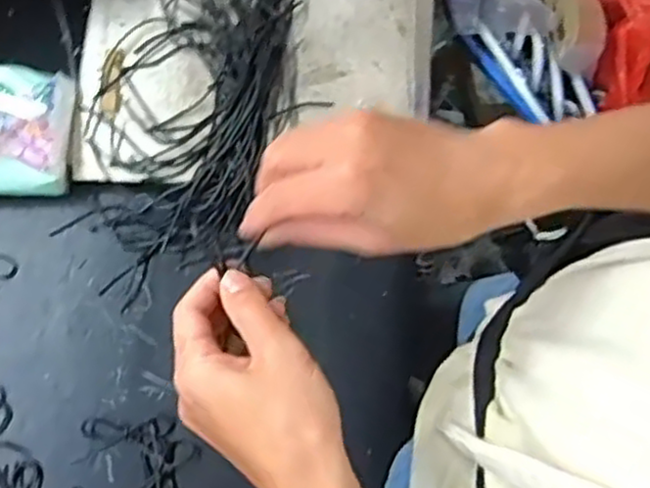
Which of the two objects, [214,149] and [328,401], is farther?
[214,149]

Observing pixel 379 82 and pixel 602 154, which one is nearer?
pixel 602 154

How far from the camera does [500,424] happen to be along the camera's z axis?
404mm

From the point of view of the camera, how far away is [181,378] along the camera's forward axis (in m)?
0.34

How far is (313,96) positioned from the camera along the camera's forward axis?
635 mm

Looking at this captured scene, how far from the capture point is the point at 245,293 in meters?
0.36

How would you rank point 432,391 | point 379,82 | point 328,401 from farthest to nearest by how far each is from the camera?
1. point 379,82
2. point 432,391
3. point 328,401

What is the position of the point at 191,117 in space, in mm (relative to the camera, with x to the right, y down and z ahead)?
(-118, -112, 612)

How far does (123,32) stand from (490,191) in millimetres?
407

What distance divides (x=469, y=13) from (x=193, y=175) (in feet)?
1.29

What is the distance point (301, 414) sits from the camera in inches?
12.63

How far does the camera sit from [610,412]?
12.24 inches

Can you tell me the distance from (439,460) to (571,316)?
0.12 meters

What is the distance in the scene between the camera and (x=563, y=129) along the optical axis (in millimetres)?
348

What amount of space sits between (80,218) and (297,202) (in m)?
0.34

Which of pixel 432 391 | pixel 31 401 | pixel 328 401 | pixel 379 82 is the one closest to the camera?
pixel 328 401

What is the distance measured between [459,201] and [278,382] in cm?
11.5

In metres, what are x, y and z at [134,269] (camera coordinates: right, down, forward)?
(-0.166, 0.021, 0.610)

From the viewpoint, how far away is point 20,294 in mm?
594

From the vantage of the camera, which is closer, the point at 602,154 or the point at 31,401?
the point at 602,154

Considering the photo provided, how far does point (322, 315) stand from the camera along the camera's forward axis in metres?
0.64

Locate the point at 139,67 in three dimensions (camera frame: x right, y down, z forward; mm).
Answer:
(-167, -159, 616)

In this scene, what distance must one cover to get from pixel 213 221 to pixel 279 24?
0.19m
